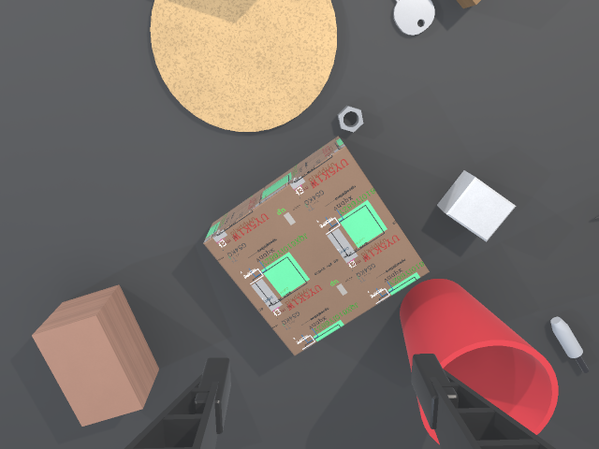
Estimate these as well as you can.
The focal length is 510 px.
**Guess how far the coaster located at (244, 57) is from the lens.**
around 27.5 cm

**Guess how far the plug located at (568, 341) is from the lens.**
around 32.8 cm

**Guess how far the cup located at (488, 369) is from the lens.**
around 29.3 cm

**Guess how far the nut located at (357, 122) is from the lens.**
around 28.5 cm

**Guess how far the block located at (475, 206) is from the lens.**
around 28.6 cm

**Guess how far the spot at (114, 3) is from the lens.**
around 26.9 cm

